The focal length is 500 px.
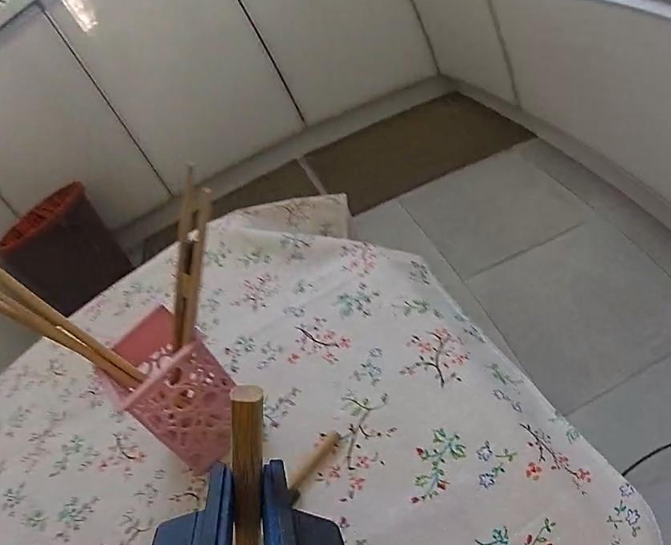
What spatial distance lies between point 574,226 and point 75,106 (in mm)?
1103

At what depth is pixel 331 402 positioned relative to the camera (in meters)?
0.354

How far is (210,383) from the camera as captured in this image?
0.321 meters

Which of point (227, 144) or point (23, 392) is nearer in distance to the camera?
point (23, 392)

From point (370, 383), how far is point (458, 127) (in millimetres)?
951

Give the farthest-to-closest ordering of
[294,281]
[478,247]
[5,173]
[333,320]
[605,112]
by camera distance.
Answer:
[5,173] > [478,247] > [605,112] > [294,281] > [333,320]

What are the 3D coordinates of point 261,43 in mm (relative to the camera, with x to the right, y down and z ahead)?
(-154, -560, 1105)

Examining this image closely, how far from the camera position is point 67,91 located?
1.018m

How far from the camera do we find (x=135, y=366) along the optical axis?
344 mm

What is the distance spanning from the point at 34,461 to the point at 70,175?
92.5 cm

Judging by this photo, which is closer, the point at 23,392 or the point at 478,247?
the point at 23,392

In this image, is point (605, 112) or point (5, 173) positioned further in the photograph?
point (5, 173)

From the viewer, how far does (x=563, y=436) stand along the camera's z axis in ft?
0.954

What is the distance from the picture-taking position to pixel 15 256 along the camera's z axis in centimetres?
92.0

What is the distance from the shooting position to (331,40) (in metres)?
1.144

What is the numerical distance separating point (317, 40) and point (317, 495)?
1.106m

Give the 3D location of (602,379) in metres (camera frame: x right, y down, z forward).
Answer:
(0.345, 0.117, 0.556)

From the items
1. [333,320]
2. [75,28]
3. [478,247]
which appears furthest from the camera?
[75,28]

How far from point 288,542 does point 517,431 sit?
0.239 meters

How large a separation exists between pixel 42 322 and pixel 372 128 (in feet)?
3.744

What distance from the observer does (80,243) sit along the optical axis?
98.7 centimetres

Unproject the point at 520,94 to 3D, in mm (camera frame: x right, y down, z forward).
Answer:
(385, -372, 923)

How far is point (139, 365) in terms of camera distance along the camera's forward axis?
34.6 cm
